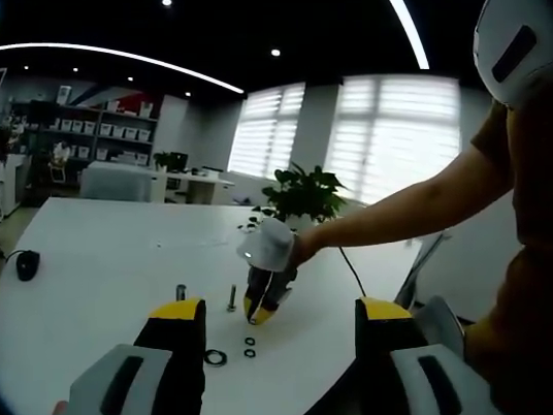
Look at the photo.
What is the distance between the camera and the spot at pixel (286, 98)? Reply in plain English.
3.55 m from the camera.
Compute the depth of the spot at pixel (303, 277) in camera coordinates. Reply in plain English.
I'd say 0.64 m.
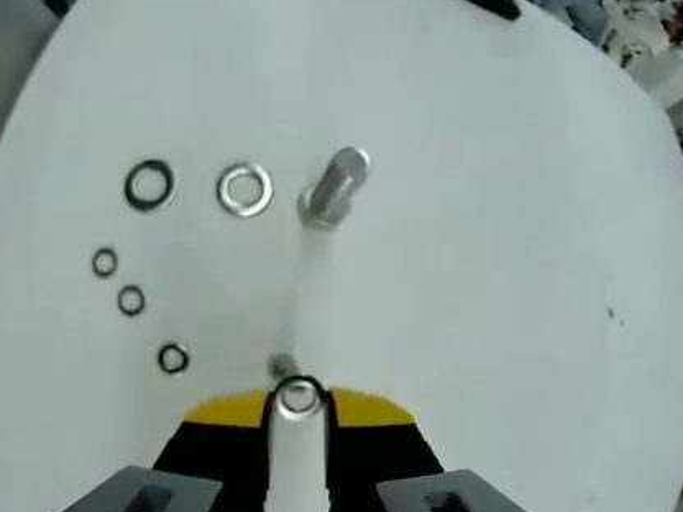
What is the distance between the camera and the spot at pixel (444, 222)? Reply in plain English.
0.24 m from the camera.
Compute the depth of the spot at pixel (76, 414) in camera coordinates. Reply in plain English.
I'd say 0.15 m.
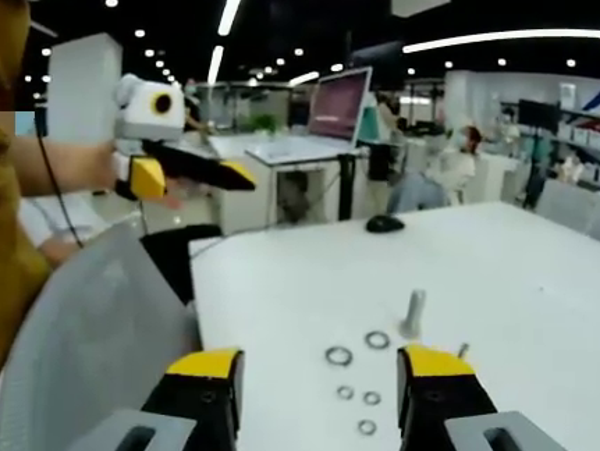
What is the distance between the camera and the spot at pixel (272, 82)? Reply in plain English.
4.26 m from the camera.
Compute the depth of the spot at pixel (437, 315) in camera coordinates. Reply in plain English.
I'd say 0.40 m.
